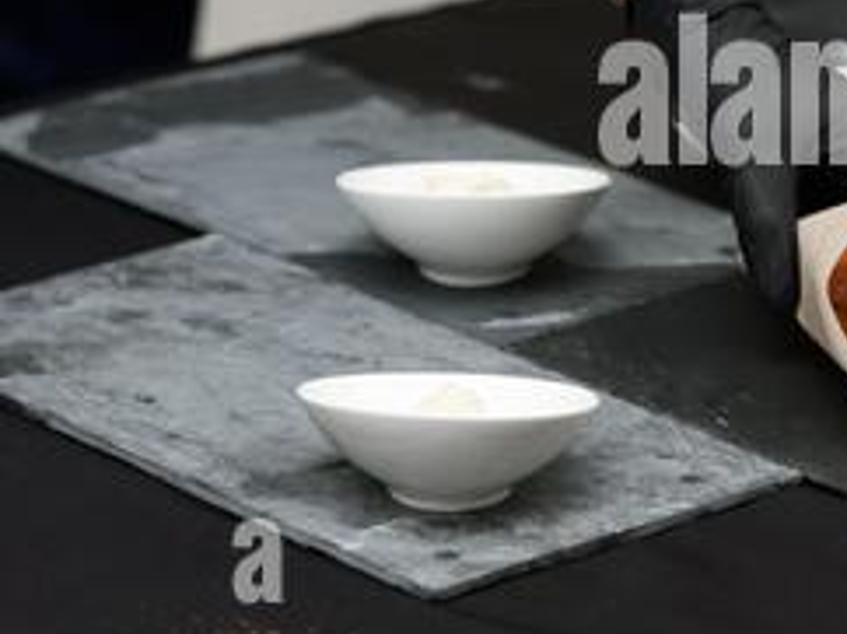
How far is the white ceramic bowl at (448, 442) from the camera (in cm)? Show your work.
Opposite edges: (299, 402), (602, 402)
True size ≈ 9.6 cm
Size in the image = 602 − 299 = 303 px
Focal length ≈ 4980 px
Depth = focal length × true size / size in the image = 4980 × 9.6 / 303 = 157.8 cm
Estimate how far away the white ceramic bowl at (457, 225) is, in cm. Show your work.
Opposite edges: (335, 185), (612, 185)
True size ≈ 9.9 cm
Size in the image = 612 − 335 = 277 px
Depth = focal length × true size / size in the image = 4980 × 9.9 / 277 = 178.0 cm
